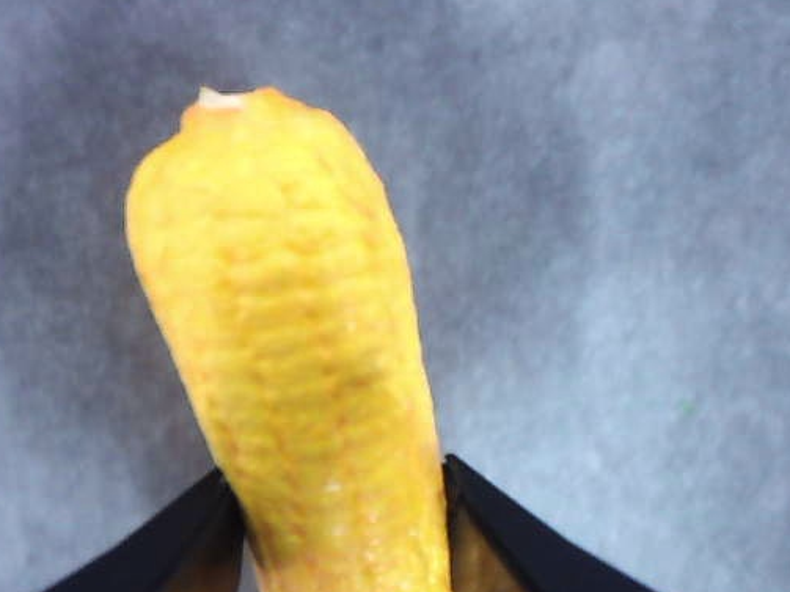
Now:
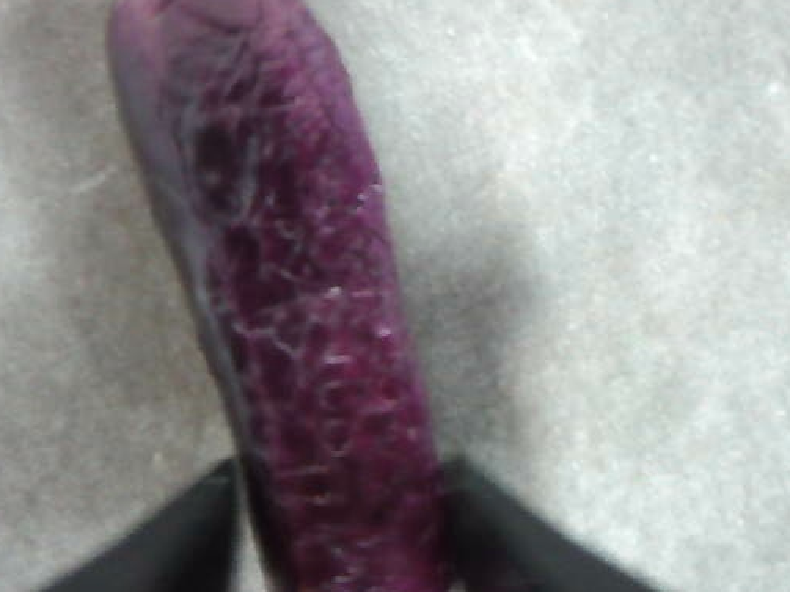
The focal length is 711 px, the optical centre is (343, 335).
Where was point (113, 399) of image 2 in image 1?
[715, 241]
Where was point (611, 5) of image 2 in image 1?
out of view
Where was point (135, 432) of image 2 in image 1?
[722, 277]
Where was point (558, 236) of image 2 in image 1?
out of view
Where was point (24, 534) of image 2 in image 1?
[603, 336]
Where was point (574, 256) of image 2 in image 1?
out of view
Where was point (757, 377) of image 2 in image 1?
out of view
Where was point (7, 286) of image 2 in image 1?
[668, 101]
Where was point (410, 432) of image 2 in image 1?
moved
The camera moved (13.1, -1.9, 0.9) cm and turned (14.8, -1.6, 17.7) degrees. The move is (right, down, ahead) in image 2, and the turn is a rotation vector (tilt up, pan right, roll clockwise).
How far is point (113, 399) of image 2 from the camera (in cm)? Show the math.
Match in image 1: (715, 241)
Lens distortion: small
With the camera's turn undone = (715, 241) rotated by (-14.8, 1.6, -17.7) degrees = (714, 311)
Parallax in x = 714 − 113 = 601 px
Pixels from centre = 714 − 343 = 371 px
Depth = (focal length × move right − pixels from centre × move ahead) ÷ parallax = (711 × 13.1 − 371 × 0.9) ÷ 601 = (9314.1 − 333.9) ÷ 601 = 8980.2 ÷ 601 = 14.9 cm
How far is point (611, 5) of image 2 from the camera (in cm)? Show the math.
Match in image 1: out of view, so can't triangulate
Depth ≈ 17.1 cm
